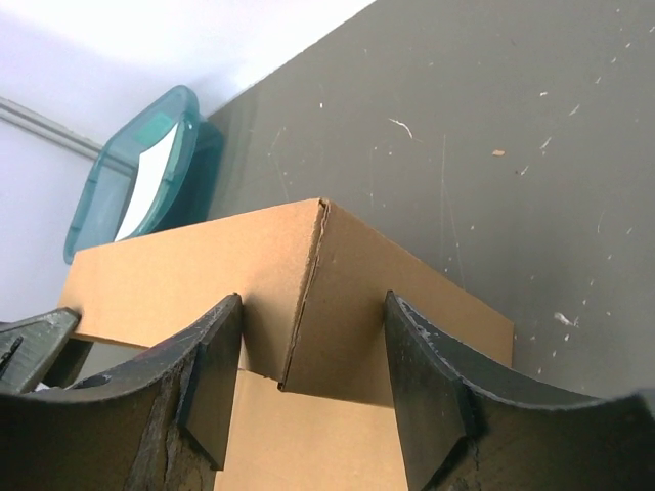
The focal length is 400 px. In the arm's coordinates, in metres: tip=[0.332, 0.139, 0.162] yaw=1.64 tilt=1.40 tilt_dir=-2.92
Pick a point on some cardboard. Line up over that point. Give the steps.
Cardboard: pixel (312, 273)
Where the gripper would land: (317, 303)
Error right in the picture ≈ 0.013 m
Error up in the picture ≈ 0.003 m
Picture right, in the arm's axes = (cos(yaw), sin(yaw)) = (cos(1.64), sin(1.64)) = (-0.069, 0.998)
Picture up, in the arm's axes = (-sin(yaw), cos(yaw)) = (-0.998, -0.069)
Move = error right × picture right + error up × picture up = 0.013 × (-0.069, 0.998) + 0.003 × (-0.998, -0.069) = (-0.004, 0.013) m
Goal = tip + move = (0.332, 0.139) + (-0.004, 0.013) = (0.328, 0.152) m
Distance to move = √((-0.004)² + 0.013²) = 0.014 m
Lined up to begin with (within 0.02 m)? 0.014 < 0.02, so yes
